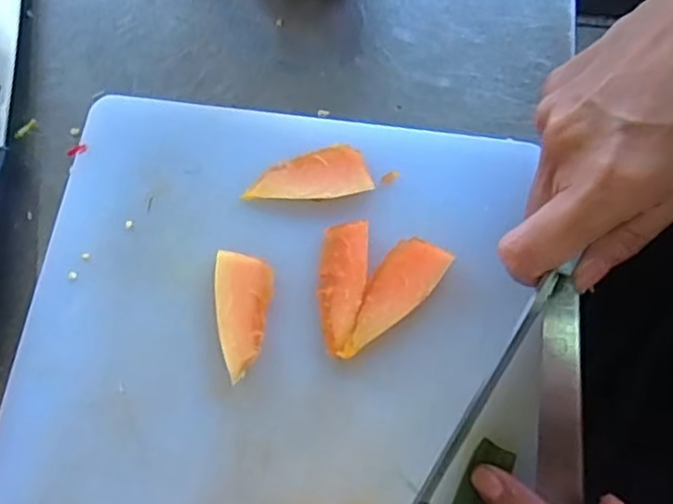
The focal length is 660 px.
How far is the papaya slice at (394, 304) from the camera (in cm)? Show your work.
Endpoints: (430, 243), (347, 359)
Real size ≈ 6.2 cm
Apparent size = √((430 − 347)² + (359 − 243)²) = 143 px
Depth = focal length × real size / apparent size = 660 × 6.2 / 143 = 28.6 cm
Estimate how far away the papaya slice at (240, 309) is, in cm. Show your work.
Endpoints: (243, 254), (234, 384)
Real size ≈ 5.8 cm
Apparent size = √((243 − 234)² + (384 − 254)²) = 130 px
Depth = focal length × real size / apparent size = 660 × 5.8 / 130 = 29.4 cm
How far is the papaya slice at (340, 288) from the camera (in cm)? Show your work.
Endpoints: (348, 223), (335, 356)
Real size ≈ 5.9 cm
Apparent size = √((348 − 335)² + (356 − 223)²) = 134 px
Depth = focal length × real size / apparent size = 660 × 5.9 / 134 = 29.1 cm
